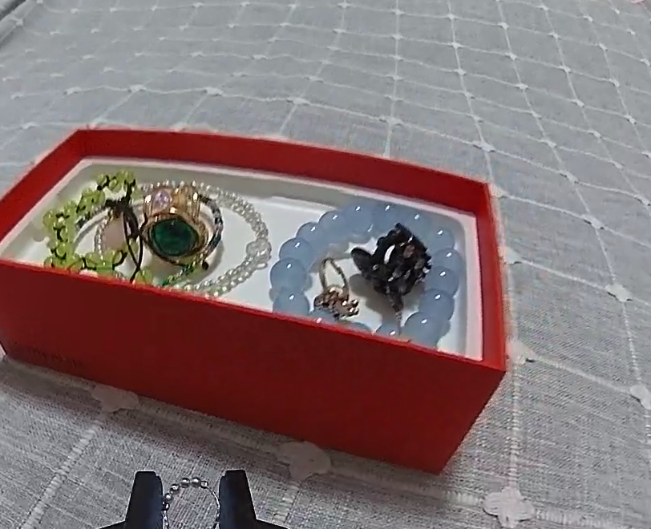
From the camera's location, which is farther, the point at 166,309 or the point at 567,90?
the point at 567,90

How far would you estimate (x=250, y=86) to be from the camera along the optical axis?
1.435 ft

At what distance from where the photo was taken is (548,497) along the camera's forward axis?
159mm

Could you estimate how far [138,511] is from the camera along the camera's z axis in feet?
0.286

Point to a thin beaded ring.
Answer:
(192, 512)

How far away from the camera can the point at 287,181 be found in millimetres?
213

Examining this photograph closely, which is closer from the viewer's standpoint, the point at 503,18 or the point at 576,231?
the point at 576,231

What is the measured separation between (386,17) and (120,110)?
43.4cm

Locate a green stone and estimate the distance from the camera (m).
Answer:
[173,235], 0.173 m

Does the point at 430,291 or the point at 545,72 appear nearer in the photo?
the point at 430,291

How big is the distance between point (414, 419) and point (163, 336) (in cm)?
8.4

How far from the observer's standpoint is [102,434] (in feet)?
0.519

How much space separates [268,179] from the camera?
8.42 inches

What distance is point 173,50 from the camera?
54.3cm

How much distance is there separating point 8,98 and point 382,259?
485 millimetres

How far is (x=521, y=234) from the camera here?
0.959 ft

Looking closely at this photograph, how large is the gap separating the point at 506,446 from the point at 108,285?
156 mm

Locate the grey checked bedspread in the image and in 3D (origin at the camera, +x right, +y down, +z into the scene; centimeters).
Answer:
(568, 155), at (22.8, -10.7, 40.8)

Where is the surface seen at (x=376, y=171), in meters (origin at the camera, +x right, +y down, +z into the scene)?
(0.023, -0.040, 0.209)

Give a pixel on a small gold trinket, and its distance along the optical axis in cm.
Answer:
(335, 298), 16.7 cm

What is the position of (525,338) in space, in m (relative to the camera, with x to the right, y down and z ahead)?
(0.097, 0.030, 0.222)
